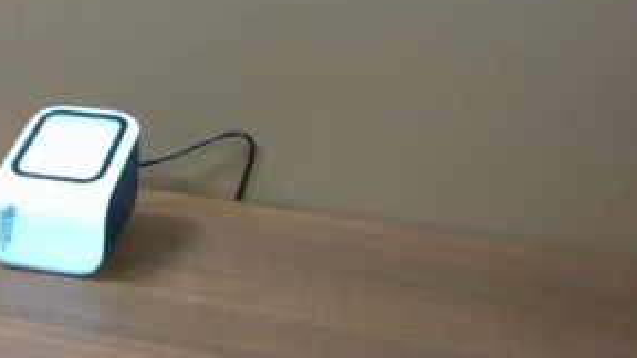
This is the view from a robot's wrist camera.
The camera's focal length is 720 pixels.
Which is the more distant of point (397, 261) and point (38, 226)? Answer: point (397, 261)
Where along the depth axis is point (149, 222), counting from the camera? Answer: roughly 582 millimeters
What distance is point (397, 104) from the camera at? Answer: roughly 596 millimeters
